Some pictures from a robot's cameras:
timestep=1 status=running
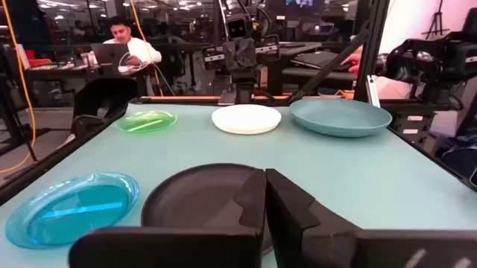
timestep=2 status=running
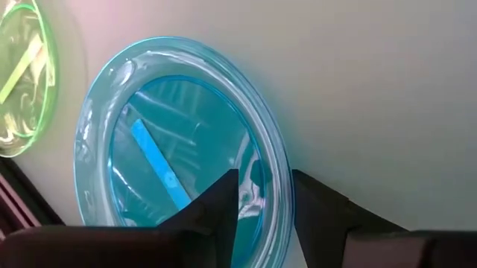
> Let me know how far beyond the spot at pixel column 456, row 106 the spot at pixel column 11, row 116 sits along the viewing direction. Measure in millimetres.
138 mm
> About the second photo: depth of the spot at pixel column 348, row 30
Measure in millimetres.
97 mm
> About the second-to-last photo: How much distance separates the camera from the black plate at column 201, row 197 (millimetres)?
372 mm
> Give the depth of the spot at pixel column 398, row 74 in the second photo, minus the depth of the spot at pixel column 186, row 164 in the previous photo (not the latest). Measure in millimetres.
-376 mm
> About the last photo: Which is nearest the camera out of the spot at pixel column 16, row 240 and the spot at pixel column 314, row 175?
the spot at pixel column 16, row 240
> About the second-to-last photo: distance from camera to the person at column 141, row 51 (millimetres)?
2249 mm
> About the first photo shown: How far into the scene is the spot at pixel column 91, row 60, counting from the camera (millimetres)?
2125 mm
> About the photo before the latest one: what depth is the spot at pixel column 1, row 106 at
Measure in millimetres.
2258 mm
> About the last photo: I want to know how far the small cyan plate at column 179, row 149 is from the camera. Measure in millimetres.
136 mm
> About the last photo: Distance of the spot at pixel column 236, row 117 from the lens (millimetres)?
119 mm
